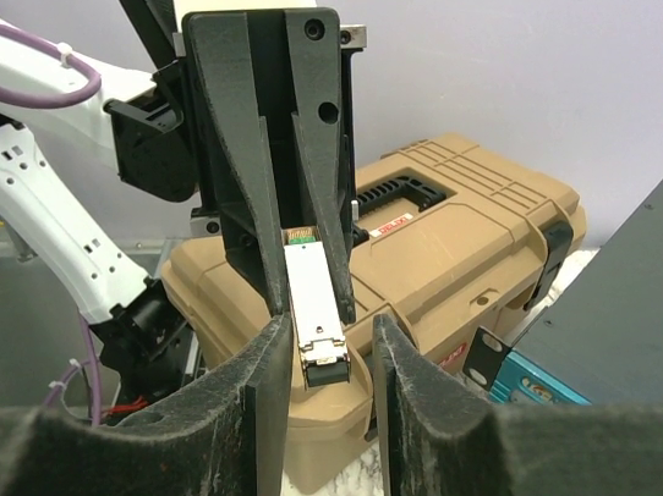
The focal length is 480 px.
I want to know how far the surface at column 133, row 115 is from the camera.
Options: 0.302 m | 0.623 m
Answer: 0.302 m
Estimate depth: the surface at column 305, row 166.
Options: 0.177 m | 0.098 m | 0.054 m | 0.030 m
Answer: 0.177 m
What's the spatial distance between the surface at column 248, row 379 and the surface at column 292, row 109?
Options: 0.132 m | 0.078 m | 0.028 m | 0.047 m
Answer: 0.132 m
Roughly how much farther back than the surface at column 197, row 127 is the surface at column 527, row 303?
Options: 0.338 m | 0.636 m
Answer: 0.338 m
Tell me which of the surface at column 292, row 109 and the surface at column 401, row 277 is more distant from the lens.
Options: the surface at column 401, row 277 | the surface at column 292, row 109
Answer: the surface at column 401, row 277
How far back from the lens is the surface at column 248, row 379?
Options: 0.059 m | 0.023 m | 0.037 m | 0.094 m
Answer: 0.094 m
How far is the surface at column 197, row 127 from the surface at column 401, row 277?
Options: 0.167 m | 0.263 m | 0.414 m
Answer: 0.263 m
